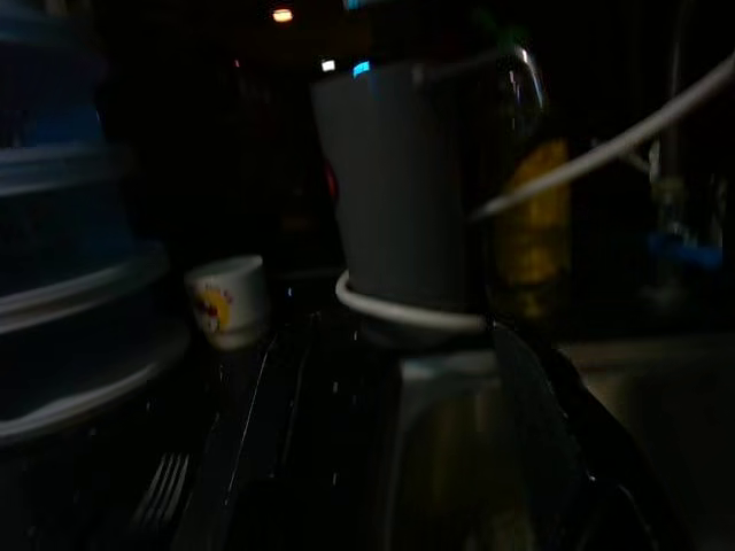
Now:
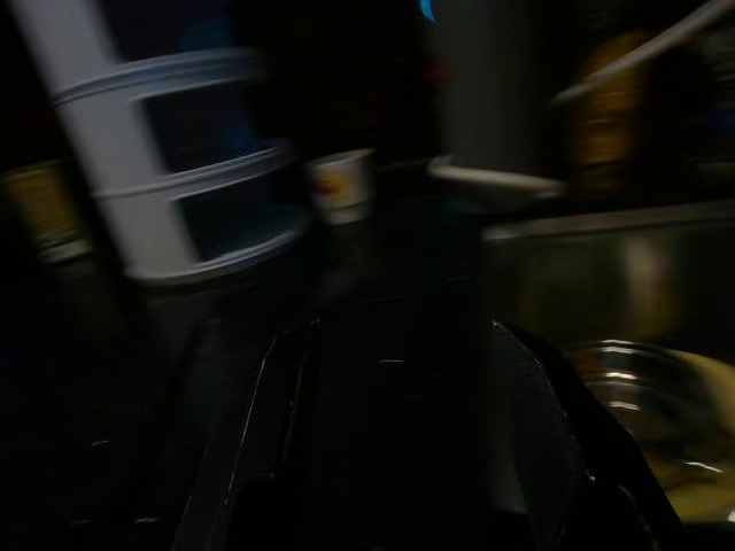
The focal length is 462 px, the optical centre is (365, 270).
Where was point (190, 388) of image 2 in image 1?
out of view
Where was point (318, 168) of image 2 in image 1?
[199, 282]
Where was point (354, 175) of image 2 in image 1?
[239, 293]
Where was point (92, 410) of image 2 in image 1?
out of view
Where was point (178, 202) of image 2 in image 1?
out of view
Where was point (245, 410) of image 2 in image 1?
on the gripper
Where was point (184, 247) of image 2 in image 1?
out of view
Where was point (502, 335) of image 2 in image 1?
on the gripper
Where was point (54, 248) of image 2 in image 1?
out of view
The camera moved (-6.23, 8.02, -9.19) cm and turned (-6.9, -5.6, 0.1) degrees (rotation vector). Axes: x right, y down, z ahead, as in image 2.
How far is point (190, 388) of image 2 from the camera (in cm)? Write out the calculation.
Same point in image 1: out of view, so can't triangulate
Estimated depth ≈ 28.4 cm
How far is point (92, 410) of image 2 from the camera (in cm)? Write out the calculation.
Same point in image 1: out of view, so can't triangulate
Estimated depth ≈ 28.2 cm
